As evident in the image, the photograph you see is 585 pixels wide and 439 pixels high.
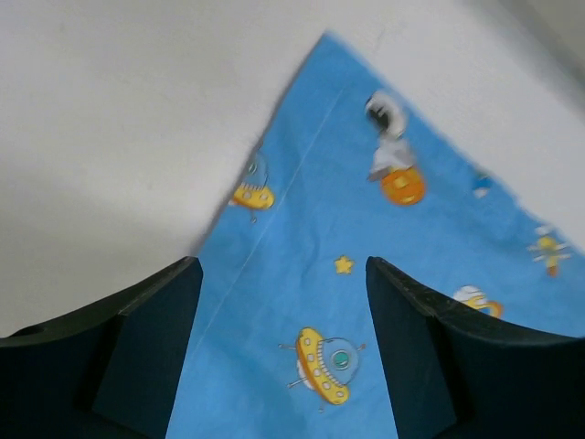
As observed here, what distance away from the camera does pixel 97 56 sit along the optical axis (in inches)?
8.02

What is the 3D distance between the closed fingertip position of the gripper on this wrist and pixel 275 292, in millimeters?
96

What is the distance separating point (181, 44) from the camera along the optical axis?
0.713ft

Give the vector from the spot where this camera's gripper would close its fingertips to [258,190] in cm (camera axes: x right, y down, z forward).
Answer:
(-1.8, -3.8, 8.4)

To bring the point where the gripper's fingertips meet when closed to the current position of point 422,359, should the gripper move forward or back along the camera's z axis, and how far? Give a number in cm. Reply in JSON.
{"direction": "back", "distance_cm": 6.3}

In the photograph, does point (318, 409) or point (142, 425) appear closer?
point (142, 425)

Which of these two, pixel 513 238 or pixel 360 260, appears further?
pixel 513 238

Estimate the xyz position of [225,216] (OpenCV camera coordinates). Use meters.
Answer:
(-0.044, -0.005, 0.227)

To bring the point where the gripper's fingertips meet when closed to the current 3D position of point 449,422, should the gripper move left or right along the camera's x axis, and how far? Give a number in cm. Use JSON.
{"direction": "right", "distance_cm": 3.9}

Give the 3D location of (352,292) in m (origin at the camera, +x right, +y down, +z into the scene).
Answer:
(0.041, 0.048, 0.257)

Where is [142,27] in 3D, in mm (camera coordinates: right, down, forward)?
(-91, -117, 210)

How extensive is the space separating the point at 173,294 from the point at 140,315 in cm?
2.5

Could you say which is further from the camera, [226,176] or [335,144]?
[335,144]

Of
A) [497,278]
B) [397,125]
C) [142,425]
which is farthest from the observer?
[497,278]

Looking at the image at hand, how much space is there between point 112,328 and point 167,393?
0.05 metres

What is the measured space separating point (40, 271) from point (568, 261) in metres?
0.42

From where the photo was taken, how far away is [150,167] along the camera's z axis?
0.22 m

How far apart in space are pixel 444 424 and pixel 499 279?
0.27 m

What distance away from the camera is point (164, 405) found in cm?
11.0

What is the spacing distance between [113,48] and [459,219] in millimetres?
271

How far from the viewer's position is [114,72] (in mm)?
207

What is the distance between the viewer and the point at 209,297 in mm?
229

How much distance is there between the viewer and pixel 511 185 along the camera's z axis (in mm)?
308

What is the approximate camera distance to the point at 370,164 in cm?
26.0

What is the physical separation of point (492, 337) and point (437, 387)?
21 mm

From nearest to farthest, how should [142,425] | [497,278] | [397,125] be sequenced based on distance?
[142,425] < [397,125] < [497,278]

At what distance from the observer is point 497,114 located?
0.980ft
